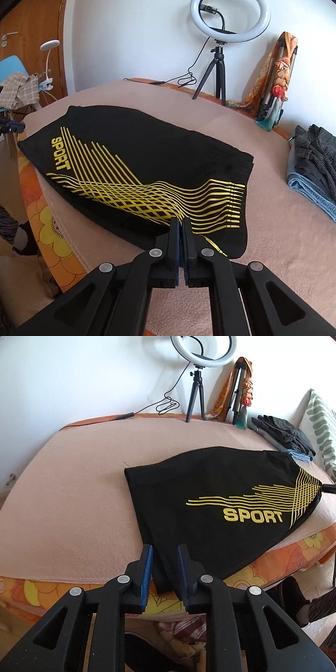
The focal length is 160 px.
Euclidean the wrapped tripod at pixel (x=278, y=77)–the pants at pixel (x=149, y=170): 40.8 cm.
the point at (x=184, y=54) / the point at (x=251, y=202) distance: 62.9 cm.
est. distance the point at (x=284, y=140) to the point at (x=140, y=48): 78.6 cm.
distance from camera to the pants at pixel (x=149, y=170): 21.0 cm.
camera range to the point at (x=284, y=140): 36.4 cm.
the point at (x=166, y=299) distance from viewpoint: 11.2 cm.
